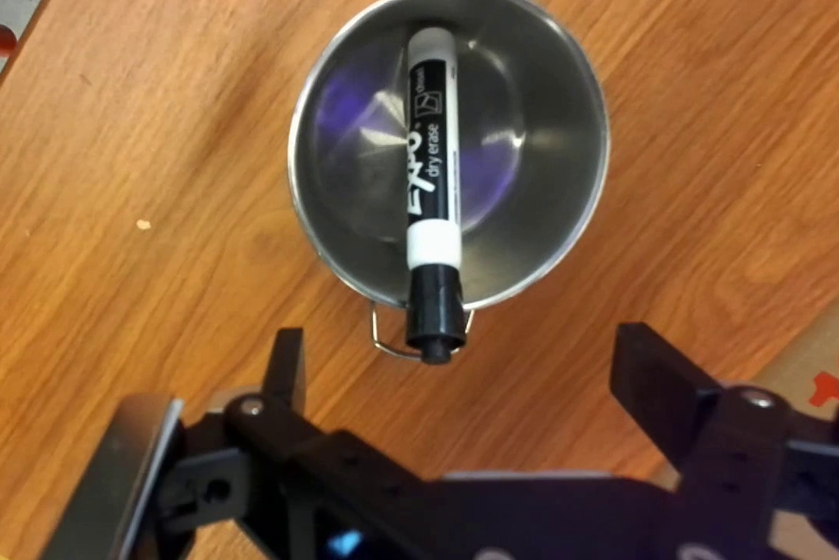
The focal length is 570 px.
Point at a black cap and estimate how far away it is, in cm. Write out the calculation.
Position in the image: (436, 316)
Edges: (436, 264), (436, 364)
Apparent span = 364 - 264 = 100 px
Physical span ≈ 3.5 cm
Distance from the camera = focal length · physical span / apparent span = 570 · 3.5 / 100 = 19.9 cm
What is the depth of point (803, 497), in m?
0.114
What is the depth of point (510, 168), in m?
0.234
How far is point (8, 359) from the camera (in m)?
0.257
